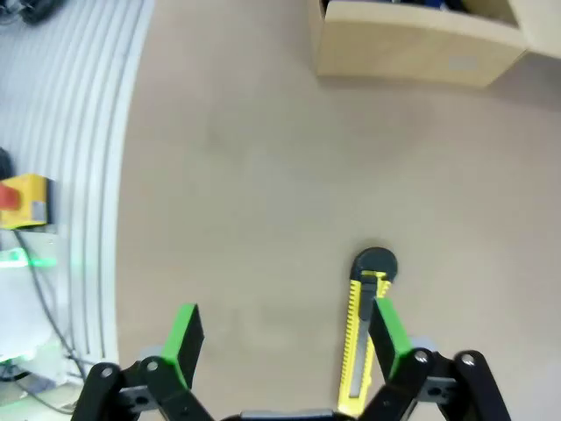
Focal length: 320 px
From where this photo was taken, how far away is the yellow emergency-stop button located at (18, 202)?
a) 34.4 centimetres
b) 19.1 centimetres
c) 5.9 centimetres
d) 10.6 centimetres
a
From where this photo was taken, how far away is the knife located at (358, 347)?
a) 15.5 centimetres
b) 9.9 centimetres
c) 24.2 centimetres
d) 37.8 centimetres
c
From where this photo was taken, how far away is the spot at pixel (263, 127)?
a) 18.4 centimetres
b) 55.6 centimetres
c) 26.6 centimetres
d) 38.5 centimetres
c
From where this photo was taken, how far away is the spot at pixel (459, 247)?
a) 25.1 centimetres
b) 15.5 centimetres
a
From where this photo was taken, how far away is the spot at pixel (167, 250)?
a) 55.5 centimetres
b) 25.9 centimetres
b
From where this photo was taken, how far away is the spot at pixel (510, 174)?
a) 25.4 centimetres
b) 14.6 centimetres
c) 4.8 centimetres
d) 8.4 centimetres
a
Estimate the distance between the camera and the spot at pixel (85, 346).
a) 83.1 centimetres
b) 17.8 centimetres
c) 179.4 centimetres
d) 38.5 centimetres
d
